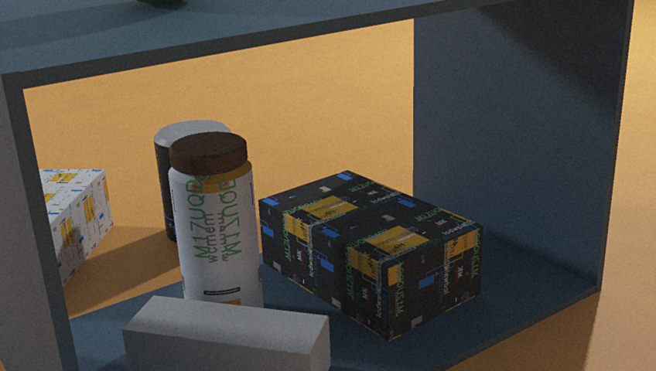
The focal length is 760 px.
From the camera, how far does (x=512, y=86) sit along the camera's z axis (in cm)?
65.1

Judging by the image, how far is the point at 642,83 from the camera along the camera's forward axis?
1215 millimetres

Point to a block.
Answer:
(224, 338)

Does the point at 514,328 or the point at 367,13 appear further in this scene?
the point at 514,328

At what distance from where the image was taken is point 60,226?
2.203ft

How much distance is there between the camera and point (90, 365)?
554 mm

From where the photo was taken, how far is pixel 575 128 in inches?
23.90

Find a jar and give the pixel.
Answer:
[216,219]

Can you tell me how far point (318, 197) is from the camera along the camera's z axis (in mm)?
663

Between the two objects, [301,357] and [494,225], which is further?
[494,225]

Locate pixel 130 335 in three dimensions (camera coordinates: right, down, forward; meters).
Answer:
(-0.136, 0.103, 0.521)

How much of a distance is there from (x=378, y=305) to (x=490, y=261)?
0.156 metres

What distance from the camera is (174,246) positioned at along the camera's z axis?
0.743m

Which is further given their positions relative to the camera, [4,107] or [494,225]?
[494,225]

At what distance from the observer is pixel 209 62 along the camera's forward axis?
57.81 inches

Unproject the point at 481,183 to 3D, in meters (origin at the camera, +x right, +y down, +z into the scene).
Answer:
(0.145, -0.002, 0.713)

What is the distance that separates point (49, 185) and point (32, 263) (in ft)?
1.303

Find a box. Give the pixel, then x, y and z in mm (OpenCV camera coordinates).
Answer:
(372,250), at (33, 49, 567)

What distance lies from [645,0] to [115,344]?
5.729 ft

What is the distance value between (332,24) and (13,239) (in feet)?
0.650
